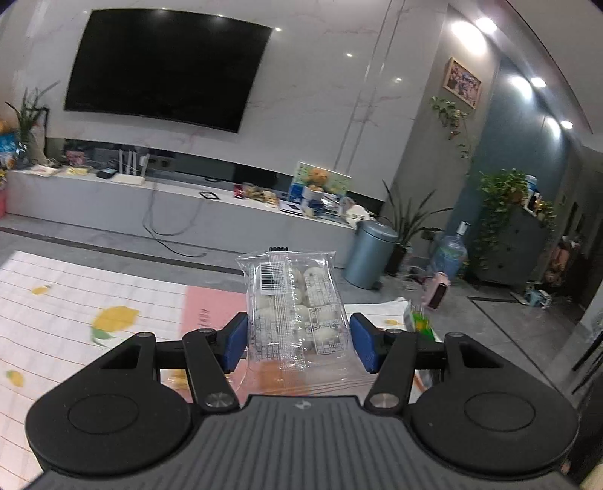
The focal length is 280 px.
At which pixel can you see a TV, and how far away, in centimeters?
(166, 64), 115.9 centimeters

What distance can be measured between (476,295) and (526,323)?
665mm

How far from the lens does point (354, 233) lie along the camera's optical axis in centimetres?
177.9

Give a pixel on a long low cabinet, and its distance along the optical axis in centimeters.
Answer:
[188,211], 145.6 centimeters

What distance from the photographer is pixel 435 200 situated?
216.0 centimetres

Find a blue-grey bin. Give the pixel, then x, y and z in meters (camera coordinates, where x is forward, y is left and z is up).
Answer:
[371, 260], at (1.671, -0.423, -0.041)

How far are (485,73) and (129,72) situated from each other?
2.707m

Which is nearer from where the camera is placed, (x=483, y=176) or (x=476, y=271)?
(x=483, y=176)

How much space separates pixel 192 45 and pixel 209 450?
1.722 meters

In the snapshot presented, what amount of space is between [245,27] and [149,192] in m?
1.080

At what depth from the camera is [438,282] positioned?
5.512 ft

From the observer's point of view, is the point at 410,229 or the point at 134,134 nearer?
the point at 134,134

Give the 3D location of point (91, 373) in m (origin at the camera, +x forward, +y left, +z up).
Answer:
(0.058, 0.060, -0.034)

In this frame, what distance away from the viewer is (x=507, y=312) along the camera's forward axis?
214.1 cm

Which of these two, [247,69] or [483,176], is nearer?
[247,69]

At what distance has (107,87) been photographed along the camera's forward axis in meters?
1.107

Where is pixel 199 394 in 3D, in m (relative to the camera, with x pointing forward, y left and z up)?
(0.061, 0.026, -0.036)

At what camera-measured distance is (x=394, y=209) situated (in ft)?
6.742

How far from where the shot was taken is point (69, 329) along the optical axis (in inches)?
14.20

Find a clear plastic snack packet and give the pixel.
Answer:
(296, 301)

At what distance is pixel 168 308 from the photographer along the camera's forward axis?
51.7cm

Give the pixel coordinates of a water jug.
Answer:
[448,256]

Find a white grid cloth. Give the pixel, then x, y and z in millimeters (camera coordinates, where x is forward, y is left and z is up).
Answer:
[75,301], at (420, 451, -96)
